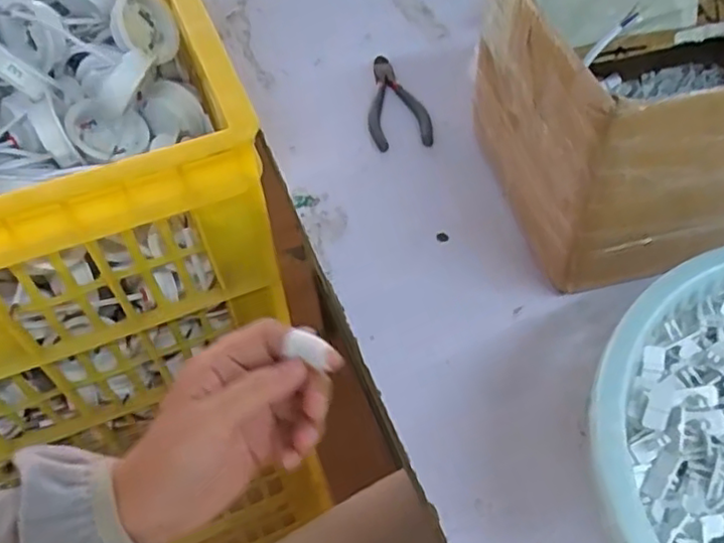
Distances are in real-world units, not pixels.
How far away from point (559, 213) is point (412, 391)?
5.52 inches

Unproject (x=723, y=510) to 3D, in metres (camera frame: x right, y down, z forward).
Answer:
(0.158, 0.105, 0.285)

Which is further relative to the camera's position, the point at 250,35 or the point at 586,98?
the point at 250,35

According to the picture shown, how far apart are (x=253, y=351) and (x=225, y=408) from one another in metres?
0.034

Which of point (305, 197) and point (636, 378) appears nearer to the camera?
point (636, 378)

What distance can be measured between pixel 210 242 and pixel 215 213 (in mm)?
46

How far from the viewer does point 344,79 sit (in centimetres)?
60.9

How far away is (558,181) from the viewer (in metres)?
0.382

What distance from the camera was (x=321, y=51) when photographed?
64.2 cm

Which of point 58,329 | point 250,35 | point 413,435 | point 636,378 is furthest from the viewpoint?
point 250,35

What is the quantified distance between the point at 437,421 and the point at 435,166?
0.735 feet

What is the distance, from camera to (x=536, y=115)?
1.317ft

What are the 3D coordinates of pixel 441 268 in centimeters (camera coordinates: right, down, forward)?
(5.6, -0.2, 46.1)

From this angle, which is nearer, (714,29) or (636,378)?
(636,378)

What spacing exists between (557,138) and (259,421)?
9.19 inches

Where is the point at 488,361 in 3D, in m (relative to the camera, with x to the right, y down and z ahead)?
(0.080, 0.057, 0.412)

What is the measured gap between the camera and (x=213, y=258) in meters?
0.566

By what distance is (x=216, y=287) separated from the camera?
600 mm

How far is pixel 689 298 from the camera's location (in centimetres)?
33.1

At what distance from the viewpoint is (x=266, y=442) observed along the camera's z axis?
363 mm

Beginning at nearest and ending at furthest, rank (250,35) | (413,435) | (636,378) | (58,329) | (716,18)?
1. (636,378)
2. (413,435)
3. (716,18)
4. (58,329)
5. (250,35)

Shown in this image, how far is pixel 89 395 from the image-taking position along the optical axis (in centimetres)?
65.1

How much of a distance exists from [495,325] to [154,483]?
0.230 m
